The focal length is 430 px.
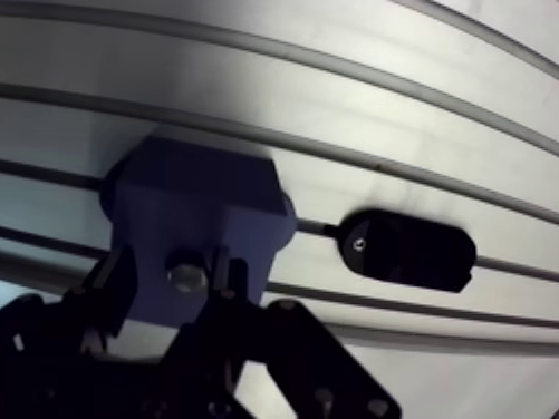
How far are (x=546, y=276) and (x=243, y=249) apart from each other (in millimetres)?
283

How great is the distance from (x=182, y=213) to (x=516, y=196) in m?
0.23

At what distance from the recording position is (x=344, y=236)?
0.27 metres

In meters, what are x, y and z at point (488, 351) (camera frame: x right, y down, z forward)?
(0.186, 0.123, 0.331)

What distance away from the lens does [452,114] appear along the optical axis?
0.798ft

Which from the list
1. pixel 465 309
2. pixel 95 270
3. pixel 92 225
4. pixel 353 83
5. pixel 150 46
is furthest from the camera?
pixel 465 309

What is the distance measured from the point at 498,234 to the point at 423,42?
0.15 metres

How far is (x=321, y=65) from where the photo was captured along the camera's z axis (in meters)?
0.23

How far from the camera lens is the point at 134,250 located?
0.18 meters

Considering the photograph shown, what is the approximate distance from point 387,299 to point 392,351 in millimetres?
44

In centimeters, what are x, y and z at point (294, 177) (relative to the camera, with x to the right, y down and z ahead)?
(0.9, -1.9, 25.3)

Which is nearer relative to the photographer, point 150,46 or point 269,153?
point 150,46

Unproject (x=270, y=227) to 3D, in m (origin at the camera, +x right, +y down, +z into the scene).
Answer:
(-0.004, 0.008, 0.187)

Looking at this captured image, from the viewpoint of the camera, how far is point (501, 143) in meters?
0.26

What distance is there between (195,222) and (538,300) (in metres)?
0.31

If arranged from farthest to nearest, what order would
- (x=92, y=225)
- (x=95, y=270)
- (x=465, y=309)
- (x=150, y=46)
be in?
(x=465, y=309) → (x=92, y=225) → (x=150, y=46) → (x=95, y=270)

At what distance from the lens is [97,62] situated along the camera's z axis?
210 mm

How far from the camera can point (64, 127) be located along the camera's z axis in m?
0.22

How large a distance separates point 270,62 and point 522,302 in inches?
11.24

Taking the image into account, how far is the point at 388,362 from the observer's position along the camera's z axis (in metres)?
0.32

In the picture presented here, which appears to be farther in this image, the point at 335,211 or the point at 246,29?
the point at 335,211

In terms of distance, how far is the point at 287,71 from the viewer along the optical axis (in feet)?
0.74

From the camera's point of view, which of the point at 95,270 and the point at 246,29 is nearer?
the point at 95,270
